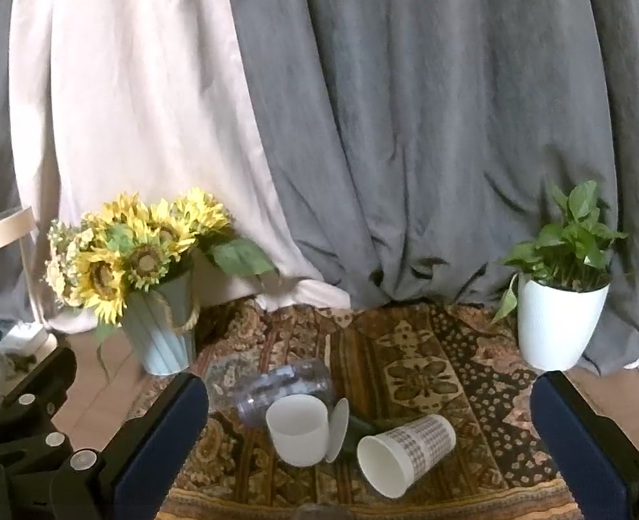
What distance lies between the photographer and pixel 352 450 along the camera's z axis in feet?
1.309

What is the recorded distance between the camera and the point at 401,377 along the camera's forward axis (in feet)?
1.852

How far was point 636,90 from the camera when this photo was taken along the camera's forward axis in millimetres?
351

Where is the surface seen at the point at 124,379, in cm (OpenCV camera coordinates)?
(-33.2, 19.5, 59.1)

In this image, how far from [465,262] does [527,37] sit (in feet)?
1.163

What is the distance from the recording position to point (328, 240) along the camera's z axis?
694 mm

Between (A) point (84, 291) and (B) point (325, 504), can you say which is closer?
(B) point (325, 504)

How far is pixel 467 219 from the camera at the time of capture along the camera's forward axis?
0.541 meters

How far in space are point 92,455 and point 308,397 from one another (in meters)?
0.393

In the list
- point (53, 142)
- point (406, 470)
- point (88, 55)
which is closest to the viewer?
point (406, 470)

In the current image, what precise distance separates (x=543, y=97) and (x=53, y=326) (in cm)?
100.5

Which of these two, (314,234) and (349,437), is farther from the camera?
(314,234)

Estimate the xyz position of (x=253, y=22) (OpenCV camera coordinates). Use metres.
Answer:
(-0.111, -0.360, 0.526)

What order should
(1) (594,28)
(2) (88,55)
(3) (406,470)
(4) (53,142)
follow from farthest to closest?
1. (4) (53,142)
2. (2) (88,55)
3. (1) (594,28)
4. (3) (406,470)

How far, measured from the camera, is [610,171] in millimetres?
437

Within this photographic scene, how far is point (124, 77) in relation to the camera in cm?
54.7

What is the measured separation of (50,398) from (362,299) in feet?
1.948

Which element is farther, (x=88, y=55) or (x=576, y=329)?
(x=88, y=55)

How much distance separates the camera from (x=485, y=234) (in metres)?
0.586

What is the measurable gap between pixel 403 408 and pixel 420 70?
0.473 metres

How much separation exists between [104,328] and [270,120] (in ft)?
1.268

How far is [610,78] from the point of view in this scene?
39.0cm

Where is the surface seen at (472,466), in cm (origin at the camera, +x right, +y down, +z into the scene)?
(17.0, 24.0, 39.0)
